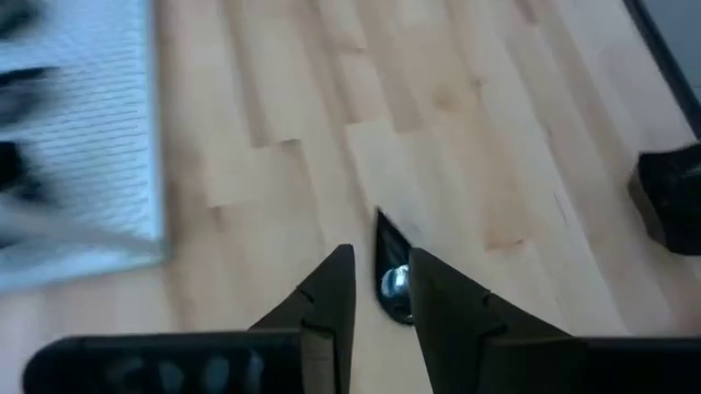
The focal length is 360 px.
Q1. How far into the scene is the leaf plate seen at (391, 281), counting from the camera? [cm] Roughly is fine. Just the number.
A1. 29

Q2. What is the Euclidean distance between the point at (374, 355) and the leaf plate seen at (391, 281)? [cm] Roughly is fine. Just the number.
A2. 6

Q3. How far from the camera would you say the point at (374, 355) is? [cm] Roughly is fine. Just the number.
A3. 28

Q4. need distance the point at (100, 159) to the point at (344, 252)
[cm] Roughly is fine. Just the number.
A4. 31

Q5. For this image, determine the depth of the point at (223, 187). [cm] Roughly is fine. Just the number.
A5. 31

Q6. From the camera, how far is the point at (537, 171)? [cm] Roughly is fine. Just the number.
A6. 32

